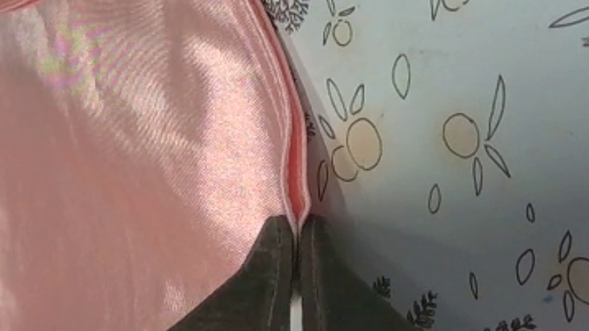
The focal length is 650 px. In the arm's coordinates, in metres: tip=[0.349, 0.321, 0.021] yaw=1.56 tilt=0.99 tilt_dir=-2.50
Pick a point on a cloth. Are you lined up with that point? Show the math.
Cloth: at (105, 126)
Going straight down, the gripper lands at: (308, 230)
Gap right in the image ≈ -0.085 m
Gap up in the image ≈ 0.018 m
Image right, in the arm's axes = (cos(yaw), sin(yaw)) = (cos(1.56), sin(1.56)) = (0.011, 1.000)
Image up, in the arm's axes = (-sin(yaw), cos(yaw)) = (-1.000, 0.011)
Move = gap right × image right + gap up × image up = -0.085 × (0.011, 1.000) + 0.018 × (-1.000, 0.011) = (-0.019, -0.085) m
Target = tip + move = (0.349, 0.321) + (-0.019, -0.085) = (0.330, 0.236) m
Distance to move = √((-0.019)² + (-0.085)²) = 0.087 m
Lined up (within 0.02 m)? 0.087 ≥ 0.02, so no
